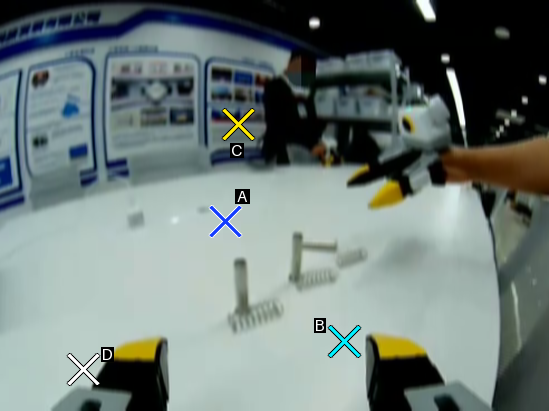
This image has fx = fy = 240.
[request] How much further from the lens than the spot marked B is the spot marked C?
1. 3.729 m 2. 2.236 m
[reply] 2
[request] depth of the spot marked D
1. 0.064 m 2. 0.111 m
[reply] 2
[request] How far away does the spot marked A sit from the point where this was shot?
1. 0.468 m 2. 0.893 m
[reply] 1
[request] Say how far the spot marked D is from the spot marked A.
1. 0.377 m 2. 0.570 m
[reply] 1
